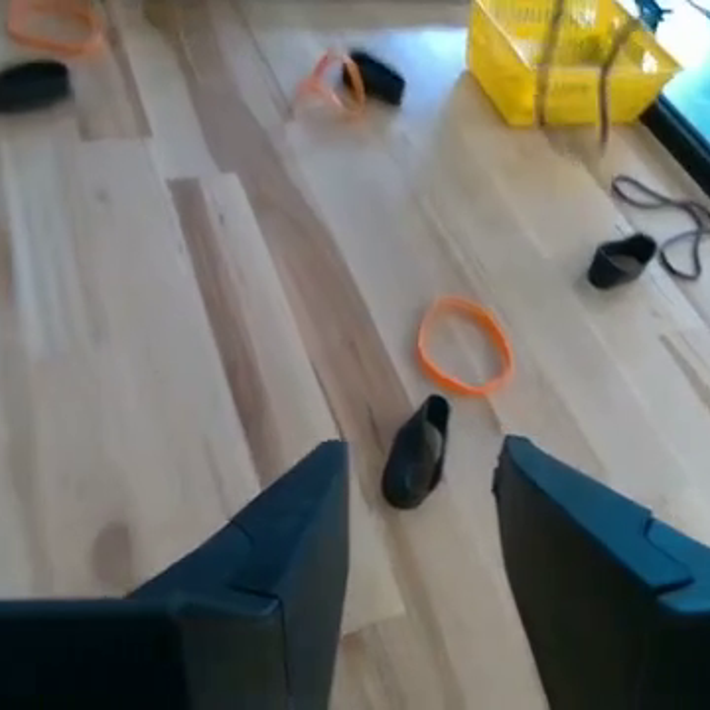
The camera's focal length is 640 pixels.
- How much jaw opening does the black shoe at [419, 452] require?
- 2.5 centimeters, roughly.
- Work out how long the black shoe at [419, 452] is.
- close to 5.7 centimeters
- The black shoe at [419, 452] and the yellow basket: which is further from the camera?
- The yellow basket, by depth.
